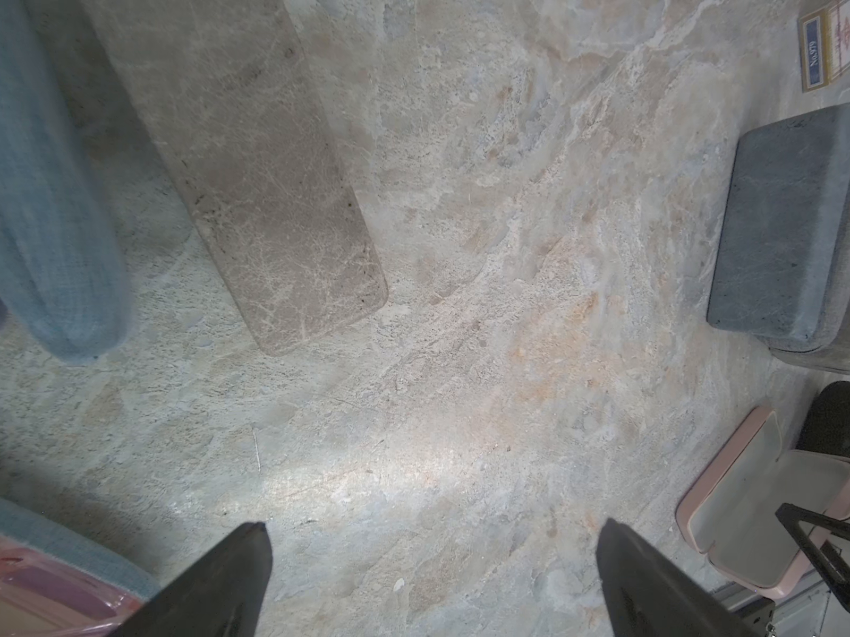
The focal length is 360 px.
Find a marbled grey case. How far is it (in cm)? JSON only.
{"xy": [271, 192], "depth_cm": 14.8}
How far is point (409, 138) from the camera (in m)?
0.20
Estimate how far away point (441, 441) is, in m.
0.24
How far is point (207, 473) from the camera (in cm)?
18.5
